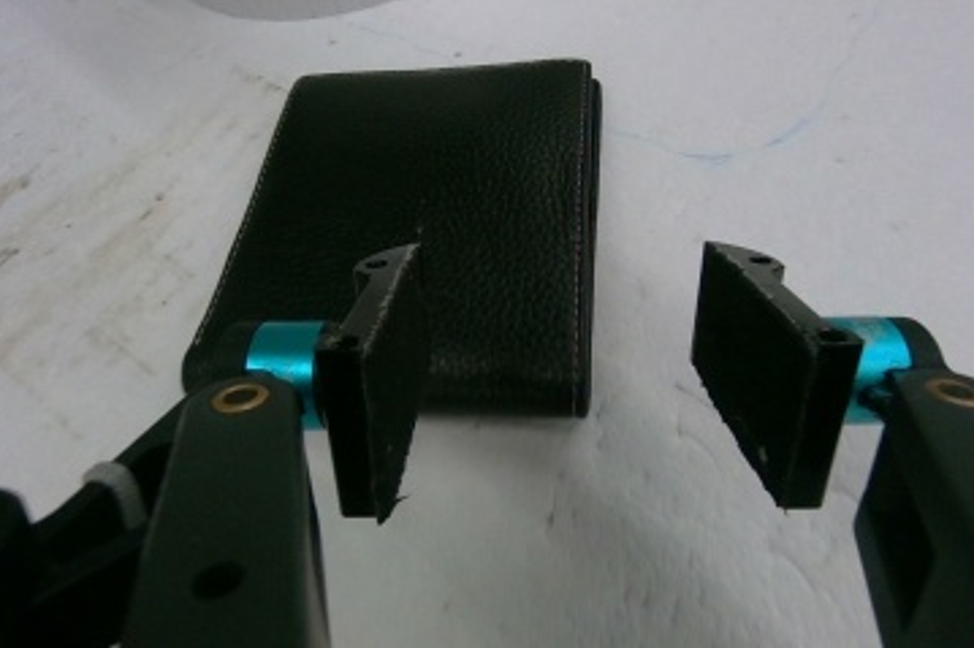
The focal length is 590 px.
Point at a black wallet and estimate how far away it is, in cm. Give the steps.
Position in the image: (440, 158)
Edge pixels: (242, 226), (591, 238)
Size in pixels = √((591 − 242)² + (238 − 226)²) = 349 px
Actual size ≈ 9.6 cm
Distance = focal length × actual size ÷ size in pixels = 590 × 9.6 ÷ 349 = 16.2 cm
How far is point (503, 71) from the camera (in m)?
0.179
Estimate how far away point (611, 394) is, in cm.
14.1
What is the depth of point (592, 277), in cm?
15.3
